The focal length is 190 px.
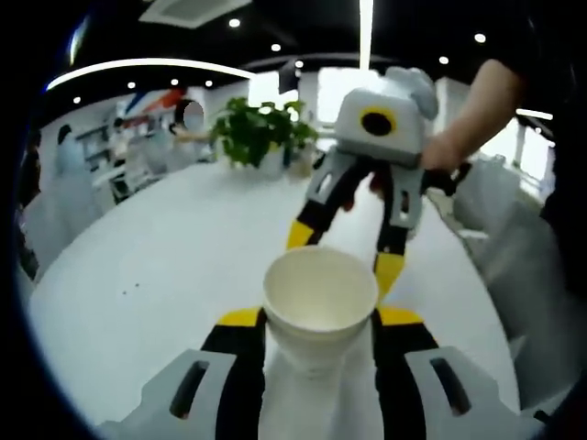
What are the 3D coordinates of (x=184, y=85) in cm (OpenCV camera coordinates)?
(-357.4, -387.4, 343.6)

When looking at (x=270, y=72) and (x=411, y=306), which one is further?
(x=270, y=72)

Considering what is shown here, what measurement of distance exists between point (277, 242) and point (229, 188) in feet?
1.155

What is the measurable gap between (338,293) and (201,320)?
18.2cm

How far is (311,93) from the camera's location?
420.1 cm

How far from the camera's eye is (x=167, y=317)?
0.611 ft

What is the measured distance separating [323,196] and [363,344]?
0.540ft

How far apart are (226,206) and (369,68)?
17.260 feet

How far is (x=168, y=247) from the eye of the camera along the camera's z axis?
314mm

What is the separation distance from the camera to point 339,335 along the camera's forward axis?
0.091 m

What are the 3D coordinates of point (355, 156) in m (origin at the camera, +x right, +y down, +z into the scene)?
(0.038, -0.063, 0.168)

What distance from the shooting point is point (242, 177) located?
27.02 inches

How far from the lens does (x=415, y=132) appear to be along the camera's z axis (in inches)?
4.60

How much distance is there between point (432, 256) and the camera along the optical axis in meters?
0.311

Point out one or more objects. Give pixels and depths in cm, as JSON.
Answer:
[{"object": "white table", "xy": [165, 266], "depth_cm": 26.9}]

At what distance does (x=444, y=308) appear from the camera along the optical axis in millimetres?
212

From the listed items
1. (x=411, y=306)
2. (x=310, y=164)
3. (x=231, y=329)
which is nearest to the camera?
(x=231, y=329)

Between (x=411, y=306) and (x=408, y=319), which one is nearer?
(x=408, y=319)
